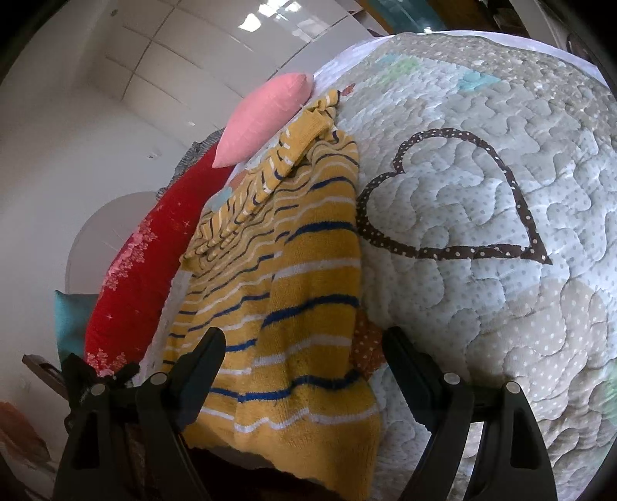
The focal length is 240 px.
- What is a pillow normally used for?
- A pillow is normally used to support the head while resting or sleeping.
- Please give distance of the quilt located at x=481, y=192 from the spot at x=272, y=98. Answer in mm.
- 633 mm
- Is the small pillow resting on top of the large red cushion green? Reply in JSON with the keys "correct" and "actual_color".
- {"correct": false, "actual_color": "pink"}
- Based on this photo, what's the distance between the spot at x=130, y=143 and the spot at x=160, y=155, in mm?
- Around 360 mm.
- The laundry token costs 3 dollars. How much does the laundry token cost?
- The laundry token costs 3 dollars.
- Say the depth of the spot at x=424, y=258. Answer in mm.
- The depth is 100 mm.
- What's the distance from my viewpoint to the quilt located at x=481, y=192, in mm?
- Close to 86 mm.
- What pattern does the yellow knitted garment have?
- It has blue and whitish stripes.
